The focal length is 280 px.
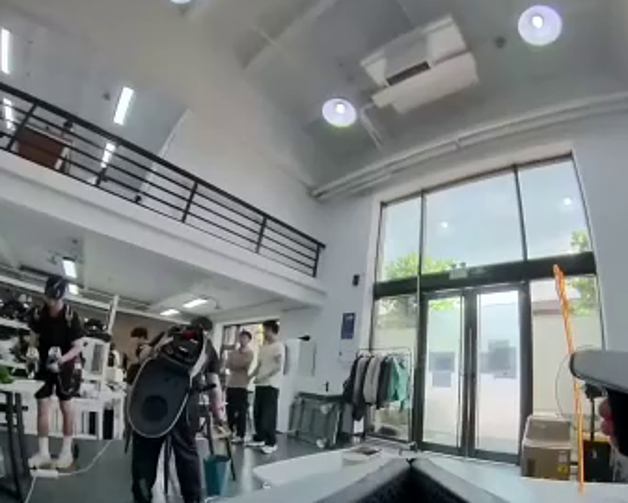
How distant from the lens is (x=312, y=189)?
6474 mm

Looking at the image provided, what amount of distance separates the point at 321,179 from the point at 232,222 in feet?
7.795

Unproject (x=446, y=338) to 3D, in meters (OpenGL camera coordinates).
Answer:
(1.949, -1.269, -3.758)

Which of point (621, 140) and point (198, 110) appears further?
point (198, 110)

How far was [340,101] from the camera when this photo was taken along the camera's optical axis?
178.19 inches

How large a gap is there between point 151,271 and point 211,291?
130.0cm

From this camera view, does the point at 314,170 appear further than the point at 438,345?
Yes

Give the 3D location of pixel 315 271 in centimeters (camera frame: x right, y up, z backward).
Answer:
(3.0, -40.2, -605.6)

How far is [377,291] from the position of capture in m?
5.024

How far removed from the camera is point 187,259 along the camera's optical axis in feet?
13.748

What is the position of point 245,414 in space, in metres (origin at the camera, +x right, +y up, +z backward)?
(-1.137, -2.298, -3.821)

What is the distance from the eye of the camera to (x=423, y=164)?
5.015 m

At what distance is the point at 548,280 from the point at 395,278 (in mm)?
2545

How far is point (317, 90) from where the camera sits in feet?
18.007

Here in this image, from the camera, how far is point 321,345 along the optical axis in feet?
17.077

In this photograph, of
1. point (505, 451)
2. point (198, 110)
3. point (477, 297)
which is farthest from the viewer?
point (198, 110)

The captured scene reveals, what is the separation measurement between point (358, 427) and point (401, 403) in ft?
3.241

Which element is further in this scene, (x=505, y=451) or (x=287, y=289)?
(x=287, y=289)

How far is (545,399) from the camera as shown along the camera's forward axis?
2359 millimetres

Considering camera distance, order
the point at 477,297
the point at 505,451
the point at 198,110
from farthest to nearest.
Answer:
the point at 198,110 > the point at 477,297 > the point at 505,451

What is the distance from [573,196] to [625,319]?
2.050m

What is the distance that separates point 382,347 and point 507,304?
2.218 meters

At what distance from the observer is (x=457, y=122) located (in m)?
4.613
